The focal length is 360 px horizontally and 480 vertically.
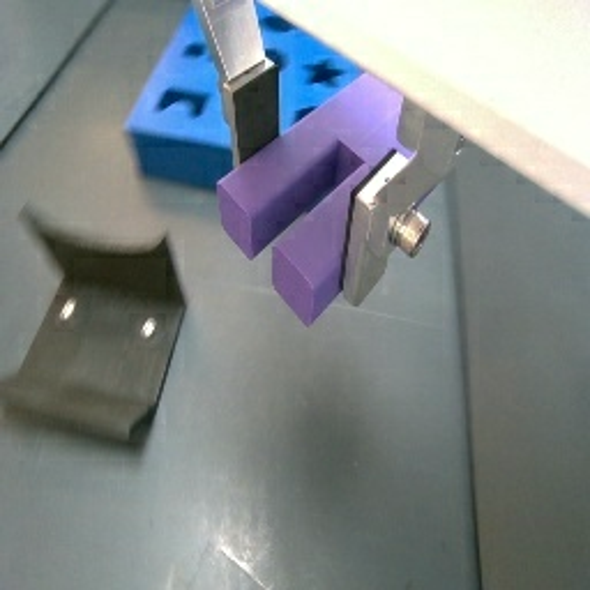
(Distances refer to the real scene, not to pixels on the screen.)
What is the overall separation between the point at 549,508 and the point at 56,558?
12.78 inches

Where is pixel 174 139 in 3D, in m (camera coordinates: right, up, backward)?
(-0.115, 0.117, -0.359)

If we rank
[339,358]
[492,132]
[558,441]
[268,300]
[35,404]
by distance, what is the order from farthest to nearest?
[268,300] > [339,358] > [35,404] > [558,441] > [492,132]

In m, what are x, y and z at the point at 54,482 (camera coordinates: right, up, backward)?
(-0.174, -0.105, -0.265)

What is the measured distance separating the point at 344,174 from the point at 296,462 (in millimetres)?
183

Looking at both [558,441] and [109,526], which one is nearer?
[558,441]

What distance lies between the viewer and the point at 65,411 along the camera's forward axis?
0.250 meters

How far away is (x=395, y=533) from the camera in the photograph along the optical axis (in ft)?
0.835

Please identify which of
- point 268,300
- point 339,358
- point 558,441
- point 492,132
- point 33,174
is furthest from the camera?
point 33,174

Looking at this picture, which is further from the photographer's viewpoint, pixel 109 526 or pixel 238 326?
pixel 238 326

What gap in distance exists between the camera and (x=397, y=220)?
4.11 inches

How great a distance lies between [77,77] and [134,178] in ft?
0.604

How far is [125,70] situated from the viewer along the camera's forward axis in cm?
49.0

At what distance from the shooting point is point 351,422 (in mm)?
288

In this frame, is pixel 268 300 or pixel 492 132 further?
pixel 268 300

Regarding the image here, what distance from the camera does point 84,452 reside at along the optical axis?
0.274m

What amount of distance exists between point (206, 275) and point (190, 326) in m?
0.043

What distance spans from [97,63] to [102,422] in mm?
419

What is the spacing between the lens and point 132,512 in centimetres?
25.7

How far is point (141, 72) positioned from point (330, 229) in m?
0.470

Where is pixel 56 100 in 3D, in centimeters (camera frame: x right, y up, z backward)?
(-29.9, 18.9, -45.9)

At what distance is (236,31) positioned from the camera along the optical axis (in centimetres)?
12.2

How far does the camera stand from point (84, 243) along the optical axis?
289 mm
